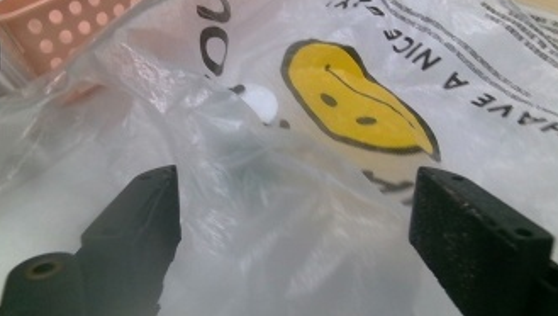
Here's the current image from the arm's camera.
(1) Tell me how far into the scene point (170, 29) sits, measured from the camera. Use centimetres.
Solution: 28.8 cm.
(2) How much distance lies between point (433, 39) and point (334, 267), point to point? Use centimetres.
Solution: 20.0 cm.
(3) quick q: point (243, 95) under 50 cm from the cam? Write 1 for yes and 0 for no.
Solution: 1
